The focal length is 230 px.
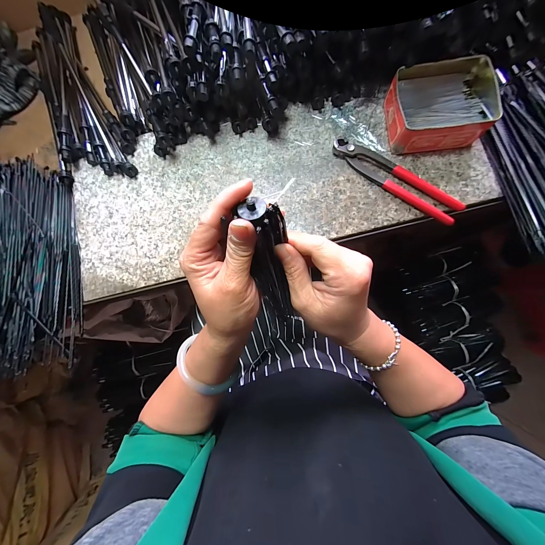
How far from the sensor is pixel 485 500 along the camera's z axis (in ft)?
0.563

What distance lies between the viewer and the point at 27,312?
0.338 metres

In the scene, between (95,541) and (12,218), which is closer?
(95,541)

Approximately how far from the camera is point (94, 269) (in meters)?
0.358

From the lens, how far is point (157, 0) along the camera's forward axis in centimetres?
35.0

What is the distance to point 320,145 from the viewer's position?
0.354 m

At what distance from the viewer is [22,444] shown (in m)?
0.902

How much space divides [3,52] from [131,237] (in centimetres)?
46.2

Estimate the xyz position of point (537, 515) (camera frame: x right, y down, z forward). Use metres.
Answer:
(0.183, 0.167, 0.158)

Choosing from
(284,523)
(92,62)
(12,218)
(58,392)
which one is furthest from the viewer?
(58,392)

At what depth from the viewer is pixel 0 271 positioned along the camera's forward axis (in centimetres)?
34.3

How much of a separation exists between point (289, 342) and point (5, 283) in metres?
0.466

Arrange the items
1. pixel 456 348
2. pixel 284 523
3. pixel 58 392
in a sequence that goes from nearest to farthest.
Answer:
pixel 284 523
pixel 456 348
pixel 58 392

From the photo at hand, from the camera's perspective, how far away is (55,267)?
1.186 feet

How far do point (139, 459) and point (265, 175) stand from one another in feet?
1.249

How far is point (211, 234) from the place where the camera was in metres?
0.163

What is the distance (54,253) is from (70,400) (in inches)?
46.32

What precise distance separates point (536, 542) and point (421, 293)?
806 millimetres

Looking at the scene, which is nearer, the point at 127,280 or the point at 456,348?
the point at 127,280

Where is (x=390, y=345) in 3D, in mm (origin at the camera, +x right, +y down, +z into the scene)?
(118, 73, 229)

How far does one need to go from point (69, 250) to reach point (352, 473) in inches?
18.88

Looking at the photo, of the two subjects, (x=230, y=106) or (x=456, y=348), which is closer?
(x=230, y=106)

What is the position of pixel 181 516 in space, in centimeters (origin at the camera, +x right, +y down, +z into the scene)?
(-6.9, 18.3, 17.2)
